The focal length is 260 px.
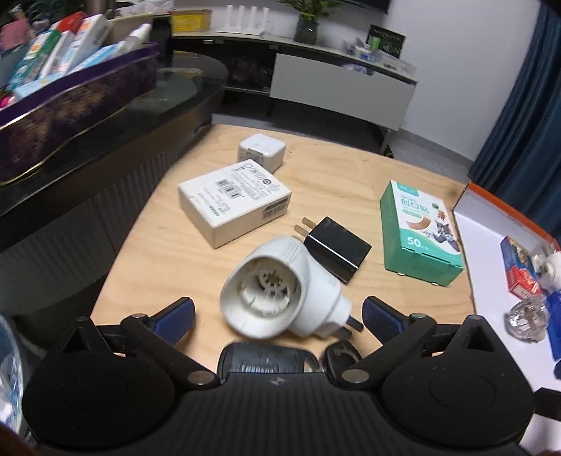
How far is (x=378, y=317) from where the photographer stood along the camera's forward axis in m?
0.116

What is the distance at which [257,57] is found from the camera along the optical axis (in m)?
0.976

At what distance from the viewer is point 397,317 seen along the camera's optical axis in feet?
0.332

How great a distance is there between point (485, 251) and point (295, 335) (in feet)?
0.882

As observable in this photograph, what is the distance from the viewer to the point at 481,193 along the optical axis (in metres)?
0.264

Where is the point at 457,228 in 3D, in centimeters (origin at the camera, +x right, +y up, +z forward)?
(22.0, 1.3, 27.2)

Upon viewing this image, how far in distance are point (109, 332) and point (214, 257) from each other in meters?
0.113

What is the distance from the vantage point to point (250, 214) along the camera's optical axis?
0.195 metres

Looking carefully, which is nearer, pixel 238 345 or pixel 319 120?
pixel 238 345

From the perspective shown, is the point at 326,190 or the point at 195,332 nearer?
the point at 195,332

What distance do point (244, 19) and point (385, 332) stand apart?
1520 millimetres

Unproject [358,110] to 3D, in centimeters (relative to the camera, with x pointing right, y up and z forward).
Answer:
(34.4, 56.1, 100.8)

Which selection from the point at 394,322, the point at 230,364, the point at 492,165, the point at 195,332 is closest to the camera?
the point at 394,322

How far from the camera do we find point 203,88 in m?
0.283

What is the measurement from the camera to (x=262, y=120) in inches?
48.38

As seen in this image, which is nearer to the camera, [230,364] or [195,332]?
[230,364]

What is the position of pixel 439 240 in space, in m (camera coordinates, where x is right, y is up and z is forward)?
(0.141, -0.001, 0.201)

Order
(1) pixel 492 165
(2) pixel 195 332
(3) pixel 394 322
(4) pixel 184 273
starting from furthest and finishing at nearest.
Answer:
(1) pixel 492 165, (4) pixel 184 273, (2) pixel 195 332, (3) pixel 394 322

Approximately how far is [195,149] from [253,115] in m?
1.106

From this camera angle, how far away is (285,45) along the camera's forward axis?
2.938 ft

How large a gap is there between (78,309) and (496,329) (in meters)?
0.523

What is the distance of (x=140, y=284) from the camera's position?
0.163 meters

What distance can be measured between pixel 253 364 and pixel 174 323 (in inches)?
1.91
